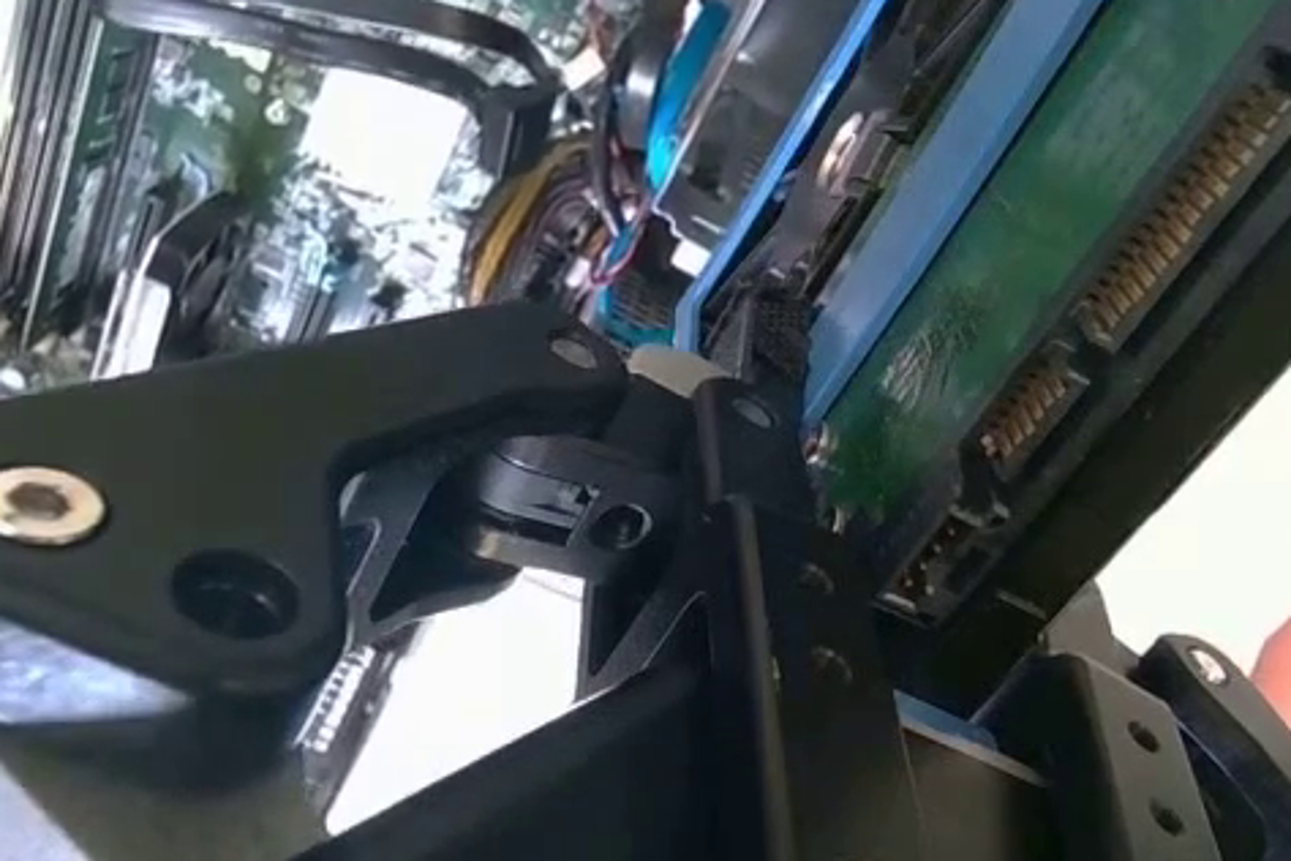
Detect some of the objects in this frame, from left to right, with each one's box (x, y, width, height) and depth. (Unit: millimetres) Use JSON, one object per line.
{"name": "black RAM slot", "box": [27, 35, 128, 300], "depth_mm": 361}
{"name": "black cable", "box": [588, 30, 47, 204], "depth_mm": 298}

